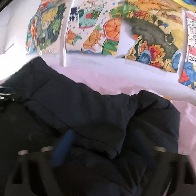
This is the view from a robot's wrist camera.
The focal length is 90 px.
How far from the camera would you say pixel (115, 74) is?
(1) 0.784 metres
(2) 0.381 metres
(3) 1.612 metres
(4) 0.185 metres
2
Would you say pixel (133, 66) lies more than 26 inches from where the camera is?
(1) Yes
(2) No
2
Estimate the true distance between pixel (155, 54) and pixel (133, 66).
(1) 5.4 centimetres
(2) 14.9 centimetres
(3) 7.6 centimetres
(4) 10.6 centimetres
4
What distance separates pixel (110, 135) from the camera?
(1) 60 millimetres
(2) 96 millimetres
2
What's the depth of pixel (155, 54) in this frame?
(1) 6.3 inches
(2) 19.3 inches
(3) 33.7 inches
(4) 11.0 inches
4
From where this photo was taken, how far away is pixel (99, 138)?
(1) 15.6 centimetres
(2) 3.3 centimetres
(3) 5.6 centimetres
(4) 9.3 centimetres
4
